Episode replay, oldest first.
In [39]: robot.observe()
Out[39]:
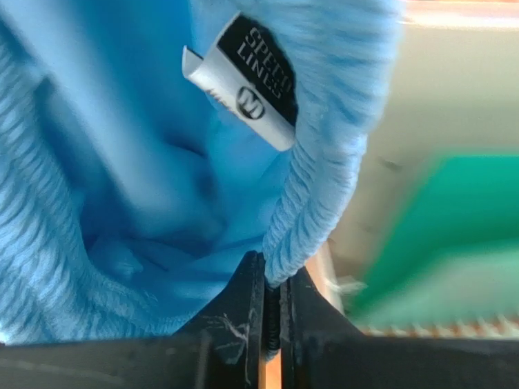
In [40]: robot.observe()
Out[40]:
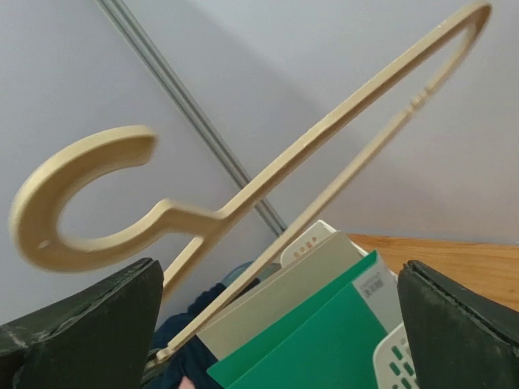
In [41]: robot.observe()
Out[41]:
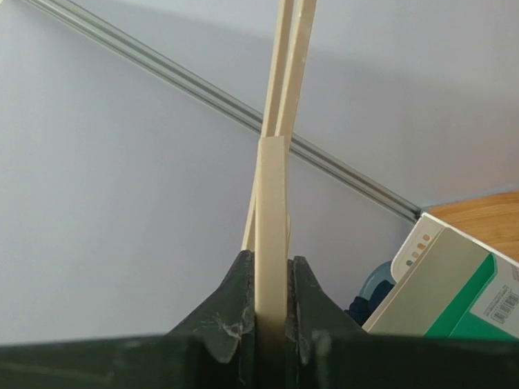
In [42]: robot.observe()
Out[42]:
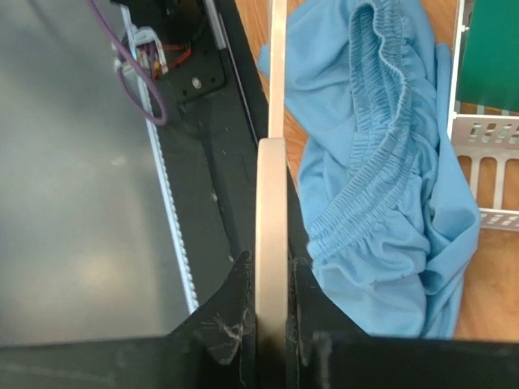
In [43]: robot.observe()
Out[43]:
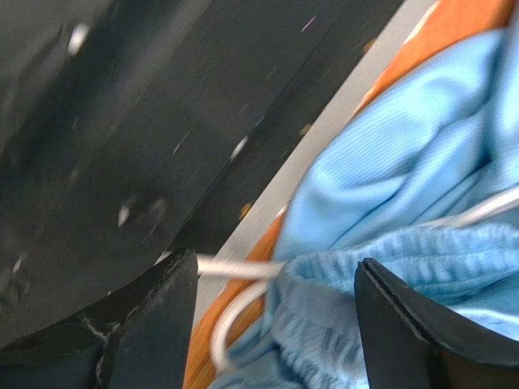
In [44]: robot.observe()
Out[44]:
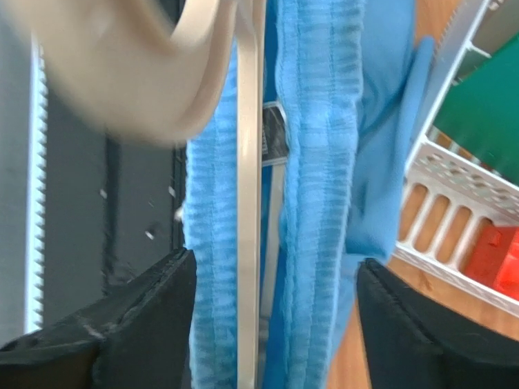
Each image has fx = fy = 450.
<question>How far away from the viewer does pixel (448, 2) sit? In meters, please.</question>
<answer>That's 0.427 m.</answer>
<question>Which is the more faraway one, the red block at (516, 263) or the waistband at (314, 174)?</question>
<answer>The red block is further away.</answer>
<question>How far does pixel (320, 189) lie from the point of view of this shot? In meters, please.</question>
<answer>Maybe 0.171 m.</answer>
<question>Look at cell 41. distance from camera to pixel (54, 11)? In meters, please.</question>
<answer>About 0.877 m.</answer>
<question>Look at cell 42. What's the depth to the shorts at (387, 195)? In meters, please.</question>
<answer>Roughly 0.394 m.</answer>
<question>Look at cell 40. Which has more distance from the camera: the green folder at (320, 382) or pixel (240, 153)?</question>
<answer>The more distant is pixel (240, 153).</answer>
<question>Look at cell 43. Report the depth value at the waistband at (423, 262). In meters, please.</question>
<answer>0.166 m.</answer>
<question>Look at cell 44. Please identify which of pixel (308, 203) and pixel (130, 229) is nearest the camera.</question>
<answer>The nearer one is pixel (308, 203).</answer>
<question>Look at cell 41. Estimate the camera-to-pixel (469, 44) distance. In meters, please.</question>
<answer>I'd say 0.545 m.</answer>
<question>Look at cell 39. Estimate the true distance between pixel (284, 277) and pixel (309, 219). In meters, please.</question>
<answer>Roughly 0.018 m in a straight line.</answer>
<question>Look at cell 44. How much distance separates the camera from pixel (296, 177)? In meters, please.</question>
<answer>That's 0.174 m.</answer>
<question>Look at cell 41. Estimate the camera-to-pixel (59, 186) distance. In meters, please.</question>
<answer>That's 0.826 m.</answer>
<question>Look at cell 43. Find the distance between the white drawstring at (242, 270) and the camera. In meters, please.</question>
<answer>0.176 m from the camera.</answer>
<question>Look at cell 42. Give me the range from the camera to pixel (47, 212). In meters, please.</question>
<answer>That's 0.613 m.</answer>
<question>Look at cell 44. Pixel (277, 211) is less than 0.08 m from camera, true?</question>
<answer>No</answer>
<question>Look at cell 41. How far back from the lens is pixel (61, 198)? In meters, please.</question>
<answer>0.822 m.</answer>
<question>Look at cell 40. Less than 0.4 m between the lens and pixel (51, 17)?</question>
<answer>No</answer>
